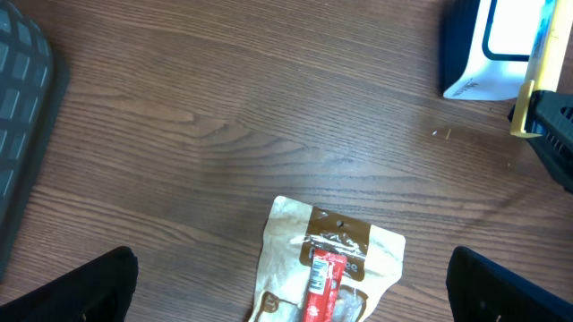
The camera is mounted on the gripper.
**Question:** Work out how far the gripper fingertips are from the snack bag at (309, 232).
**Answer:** 22.6 centimeters

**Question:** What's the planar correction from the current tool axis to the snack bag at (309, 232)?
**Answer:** right: 2.3 centimeters; down: 13.5 centimeters

